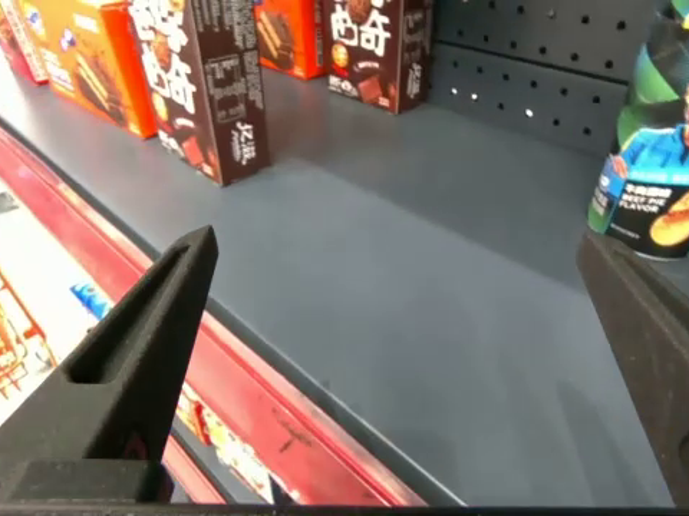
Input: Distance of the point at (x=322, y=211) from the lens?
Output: 30.0 cm
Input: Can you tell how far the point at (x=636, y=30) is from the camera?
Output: 32.5 cm
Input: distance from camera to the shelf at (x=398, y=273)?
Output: 25.2 cm
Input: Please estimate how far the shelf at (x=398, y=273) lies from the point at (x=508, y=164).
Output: 13.8 cm
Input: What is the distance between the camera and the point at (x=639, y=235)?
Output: 26.8 cm
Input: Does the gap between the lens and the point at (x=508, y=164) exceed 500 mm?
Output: no
